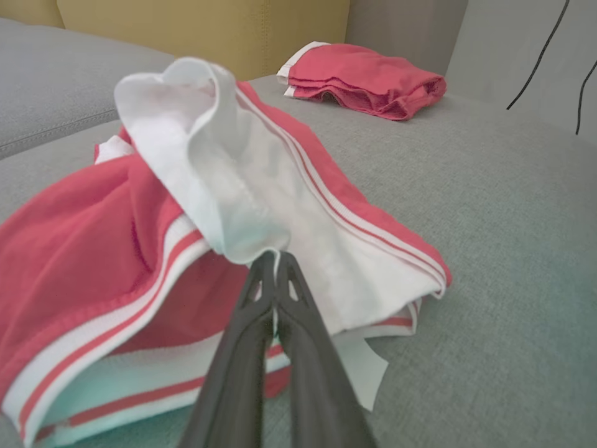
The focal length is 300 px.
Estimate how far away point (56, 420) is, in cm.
9.6
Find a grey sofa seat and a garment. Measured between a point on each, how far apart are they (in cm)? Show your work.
Grey sofa seat: at (510, 375), depth ~ 12.9 cm
Garment: at (374, 83), depth ~ 32.2 cm
Gap in the image plane ~ 22.6 cm
Depth gap = 32.2 - 12.9 = 19.3 cm
Distance = sqrt(gap in the image plane**2 + depth gap**2) = sqrt(22.6**2 + 19.3**2) = 29.7 cm
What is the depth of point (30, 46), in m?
0.667
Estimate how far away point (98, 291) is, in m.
0.101
